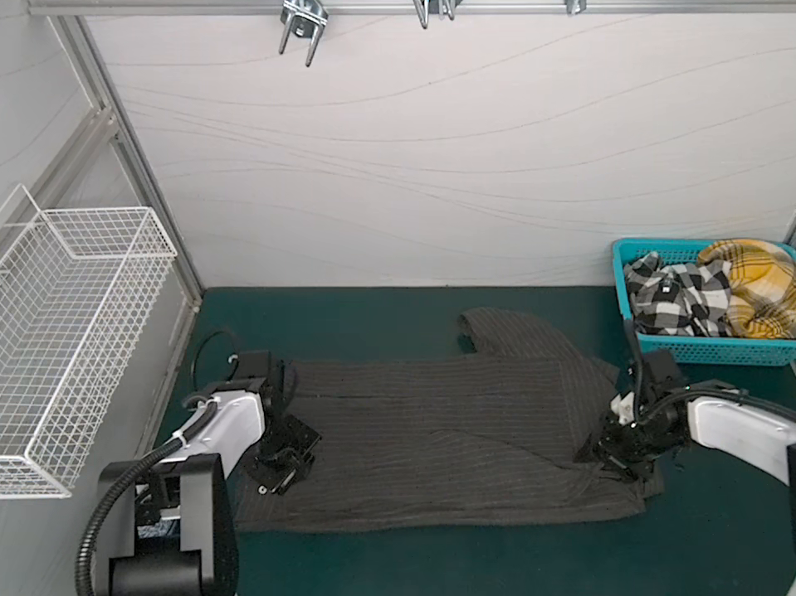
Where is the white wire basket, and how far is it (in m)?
(22, 355), 0.720 m
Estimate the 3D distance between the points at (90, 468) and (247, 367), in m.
0.218
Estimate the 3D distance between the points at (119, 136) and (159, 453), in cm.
70.8
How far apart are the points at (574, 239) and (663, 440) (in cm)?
52.4
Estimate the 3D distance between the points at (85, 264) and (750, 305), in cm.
106.9
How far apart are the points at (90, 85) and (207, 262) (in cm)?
38.3
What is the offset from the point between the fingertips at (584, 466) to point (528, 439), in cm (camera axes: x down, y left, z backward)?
-3.2, 8.2, -6.1
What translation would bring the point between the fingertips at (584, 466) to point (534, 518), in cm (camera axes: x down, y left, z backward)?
7.1, 8.4, 3.9
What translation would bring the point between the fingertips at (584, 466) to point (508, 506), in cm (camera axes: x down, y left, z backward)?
5.6, 12.2, 2.9
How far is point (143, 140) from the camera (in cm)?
102.1
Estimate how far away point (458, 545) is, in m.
0.900
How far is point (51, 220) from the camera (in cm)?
78.4
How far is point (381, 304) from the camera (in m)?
1.276
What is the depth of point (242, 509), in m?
0.917
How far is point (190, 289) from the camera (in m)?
1.244
